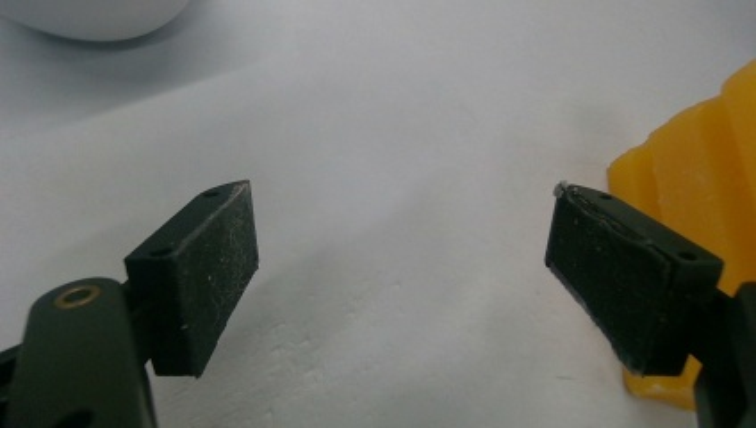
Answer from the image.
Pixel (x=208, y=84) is 0.0 centimeters above the tabletop.
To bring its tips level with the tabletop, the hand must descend 3.9 centimeters.
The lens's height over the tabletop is 12.9 centimeters.
